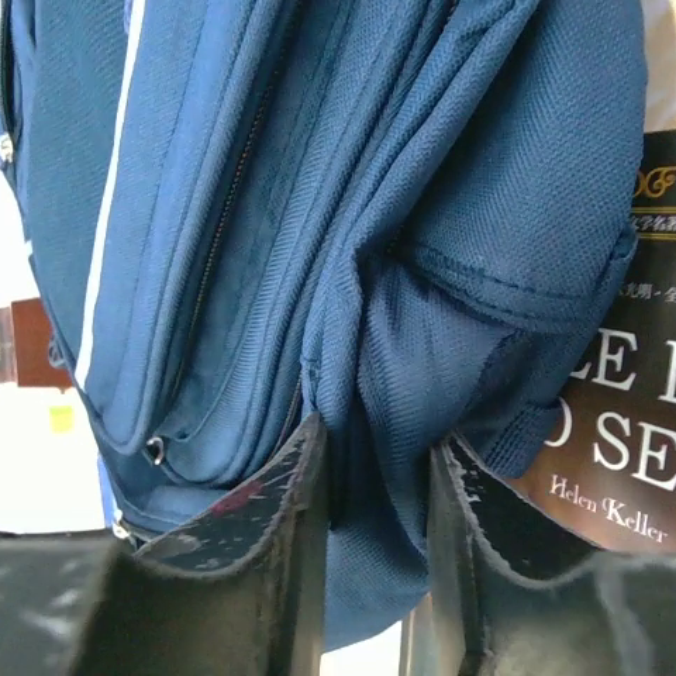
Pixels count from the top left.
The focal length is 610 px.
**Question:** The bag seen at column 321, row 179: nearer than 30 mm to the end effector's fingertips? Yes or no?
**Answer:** no

